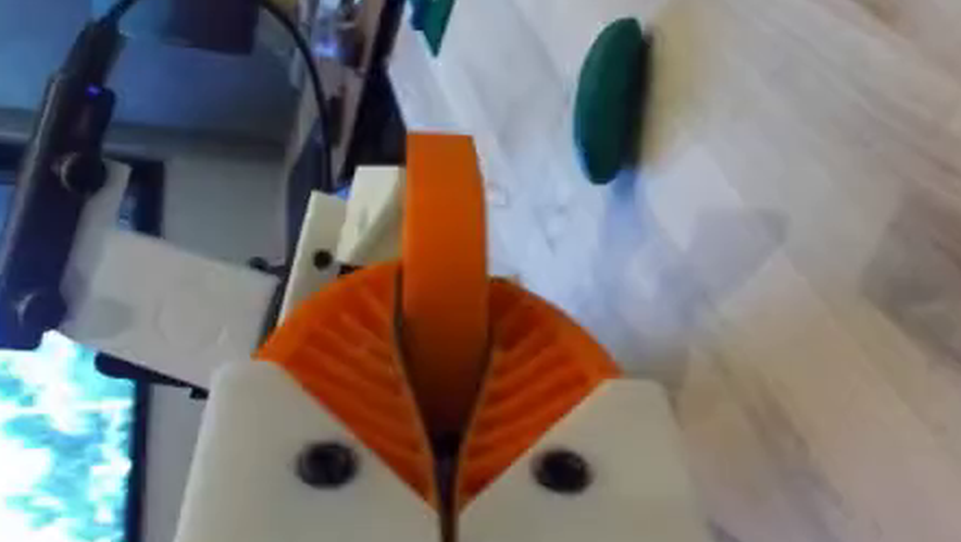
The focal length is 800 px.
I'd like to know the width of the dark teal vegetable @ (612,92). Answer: Roughly 0.040 metres
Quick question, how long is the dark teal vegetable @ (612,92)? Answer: Roughly 0.093 metres
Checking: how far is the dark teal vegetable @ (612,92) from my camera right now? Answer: Roughly 0.439 metres
